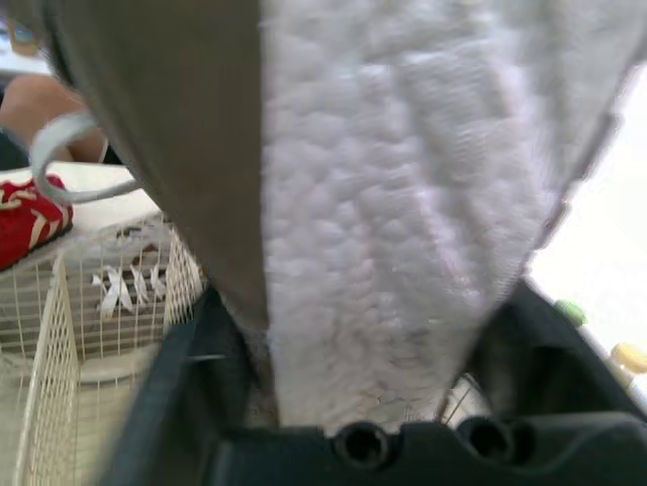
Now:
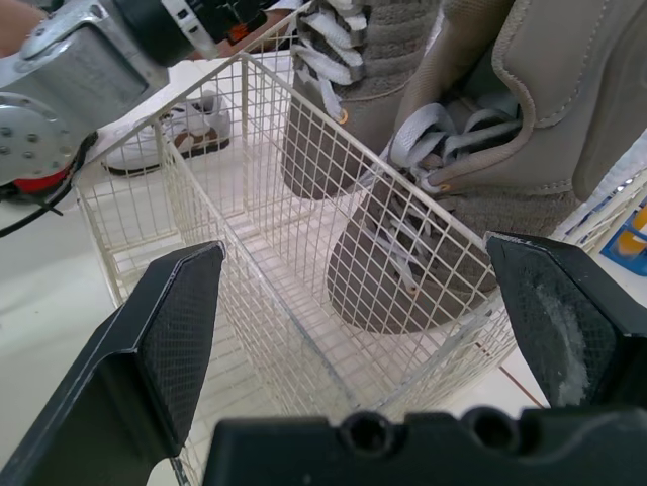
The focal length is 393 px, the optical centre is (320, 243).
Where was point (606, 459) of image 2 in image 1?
on the gripper
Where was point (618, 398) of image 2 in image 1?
on the gripper
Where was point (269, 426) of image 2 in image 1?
on the gripper
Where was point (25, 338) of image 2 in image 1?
out of view
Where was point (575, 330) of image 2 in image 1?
on the gripper
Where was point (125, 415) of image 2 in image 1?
on the gripper
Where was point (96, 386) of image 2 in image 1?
on the gripper
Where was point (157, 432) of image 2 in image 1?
on the gripper
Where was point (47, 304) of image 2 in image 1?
out of view
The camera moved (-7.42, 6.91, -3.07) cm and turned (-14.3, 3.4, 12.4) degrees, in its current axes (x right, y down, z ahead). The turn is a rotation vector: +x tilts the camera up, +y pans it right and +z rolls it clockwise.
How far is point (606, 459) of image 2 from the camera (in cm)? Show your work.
In image 1: it moves with the camera, so can't triangulate
Estimated depth ≈ 4.2 cm
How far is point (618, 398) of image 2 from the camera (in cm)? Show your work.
In image 1: it moves with the camera, so can't triangulate
Estimated depth ≈ 6.0 cm
